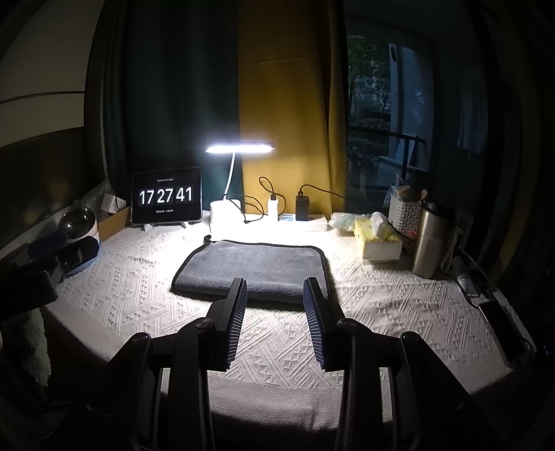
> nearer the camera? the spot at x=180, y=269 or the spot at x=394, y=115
the spot at x=180, y=269
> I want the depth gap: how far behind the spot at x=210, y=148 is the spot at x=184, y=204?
about 220 millimeters
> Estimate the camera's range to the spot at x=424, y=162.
about 1858 millimeters
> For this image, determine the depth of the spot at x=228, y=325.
about 79 millimeters
